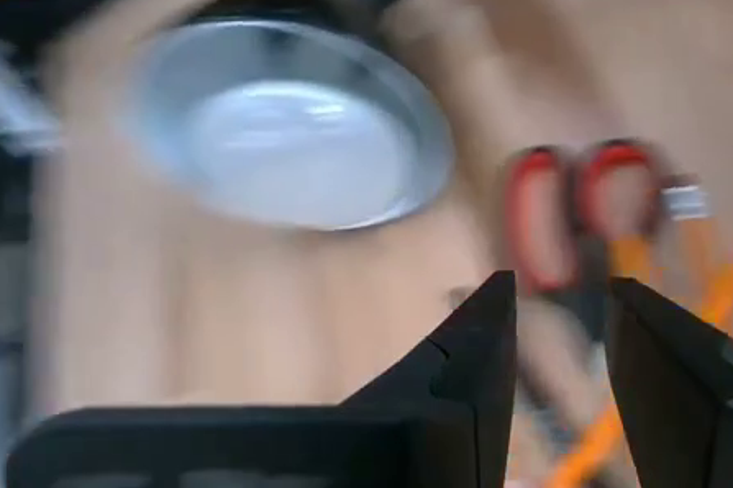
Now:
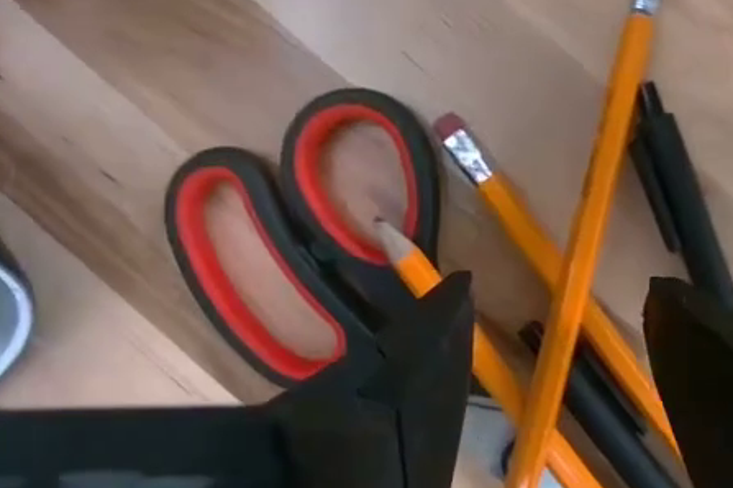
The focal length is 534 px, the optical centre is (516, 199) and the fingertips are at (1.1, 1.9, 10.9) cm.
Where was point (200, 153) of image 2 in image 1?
[537, 145]
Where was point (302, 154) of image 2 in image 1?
[594, 164]
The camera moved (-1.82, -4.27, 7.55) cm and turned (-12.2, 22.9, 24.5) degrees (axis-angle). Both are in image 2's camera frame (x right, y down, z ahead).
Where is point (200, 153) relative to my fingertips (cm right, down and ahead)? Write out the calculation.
In image 1: (537, 145)
Lens distortion: small
Without the rotation = (537, 145) rotated by (12.2, -22.9, -24.5) degrees = (261, 64)
Parallax in y = 64 - 153 = -89 px
Pixels from centre = 64 - 199 = -135 px
Depth = (focal length * move down - pixels from centre * move ahead) / parallax = (534 * (-4.27) - (-135) * 7.55) / (-89) = (-2280.18 - (-1019.25)) / (-89) = -1260.93 / (-89) = 14.2 cm
Right of the camera = (x - centre x) * depth / focal length = (200 - 516) * 14.2 / 534 = -8.4 cm
Down from the camera = (y - centre y) * depth / focal length = (153 - 199) * 14.2 / 534 = -1.2 cm
Offset = (right, down, depth) - fingertips = (-8.4, -1.2, 14.2) - (1.1, 1.9, 10.9) = (-9.5, -3.1, 3.3) cm
If I closed now, would that point be between the fingertips? no
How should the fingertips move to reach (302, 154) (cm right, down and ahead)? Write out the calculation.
In image 1: (594, 164)
Lens distortion: small
Without the rotation = (594, 164) rotated by (12.2, -22.9, -24.5) degrees = (332, 62)
Parallax in y = 62 - 154 = -92 px
Pixels from centre = 62 - 199 = -137 px
Depth = (focal length * move down - pixels from centre * move ahead) / parallax = (534 * (-4.27) - (-137) * 7.55) / (-92) = (-2280.18 - (-1034.35)) / (-92) = -1245.83 / (-92) = 13.5 cm
Right of the camera = (x - centre x) * depth / focal length = (302 - 516) * 13.5 / 534 = -5.4 cm
Down from the camera = (y - centre y) * depth / focal length = (154 - 199) * 13.5 / 534 = -1.1 cm
Offset = (right, down, depth) - fingertips = (-5.4, -1.1, 13.5) - (1.1, 1.9, 10.9) = (-6.5, -3.0, 2.6) cm
If I closed now, would that point be between the fingertips? no
